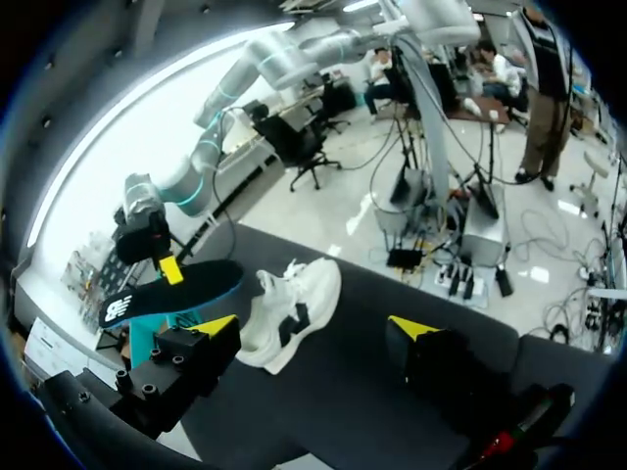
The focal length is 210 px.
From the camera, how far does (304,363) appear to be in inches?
14.44

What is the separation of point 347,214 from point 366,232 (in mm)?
305

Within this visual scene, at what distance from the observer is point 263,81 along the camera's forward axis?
9.500 ft

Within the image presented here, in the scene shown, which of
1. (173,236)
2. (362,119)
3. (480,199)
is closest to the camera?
(480,199)

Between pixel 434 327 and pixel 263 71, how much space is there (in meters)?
0.68

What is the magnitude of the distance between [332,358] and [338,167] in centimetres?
224.5

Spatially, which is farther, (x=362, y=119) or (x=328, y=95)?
(x=362, y=119)

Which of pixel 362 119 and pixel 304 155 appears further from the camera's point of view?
pixel 362 119

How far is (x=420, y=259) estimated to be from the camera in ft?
3.42

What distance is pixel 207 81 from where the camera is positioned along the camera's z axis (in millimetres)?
2248

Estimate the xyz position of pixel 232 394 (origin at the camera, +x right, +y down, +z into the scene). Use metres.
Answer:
(-0.198, 0.372, 0.370)

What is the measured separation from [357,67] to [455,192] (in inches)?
163.96

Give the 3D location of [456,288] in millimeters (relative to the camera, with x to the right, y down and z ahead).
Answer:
(694, 235, 823)

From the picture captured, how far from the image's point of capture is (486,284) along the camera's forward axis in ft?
2.51

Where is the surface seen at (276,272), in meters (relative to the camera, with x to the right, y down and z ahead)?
(-0.106, 0.091, 0.574)

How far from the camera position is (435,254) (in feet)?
3.34

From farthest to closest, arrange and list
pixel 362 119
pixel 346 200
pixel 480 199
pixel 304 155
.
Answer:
pixel 362 119 → pixel 304 155 → pixel 346 200 → pixel 480 199

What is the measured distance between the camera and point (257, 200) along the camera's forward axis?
2.79 meters

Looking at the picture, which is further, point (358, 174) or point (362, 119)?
point (362, 119)

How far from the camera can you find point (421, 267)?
40.08 inches

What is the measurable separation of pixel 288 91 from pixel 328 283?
13.884ft

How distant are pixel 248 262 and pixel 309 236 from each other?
1.15 m

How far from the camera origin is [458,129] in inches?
77.51
